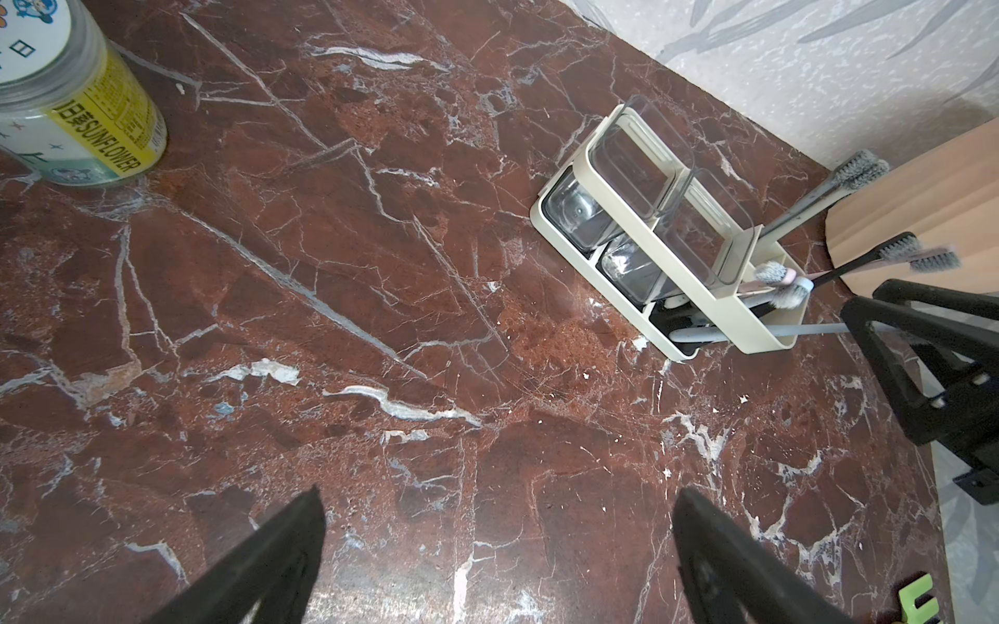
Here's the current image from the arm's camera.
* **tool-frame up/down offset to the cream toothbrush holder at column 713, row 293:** down 1.1 inches
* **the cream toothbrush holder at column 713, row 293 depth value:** 11.2 inches
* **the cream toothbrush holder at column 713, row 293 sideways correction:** right 6.9 inches
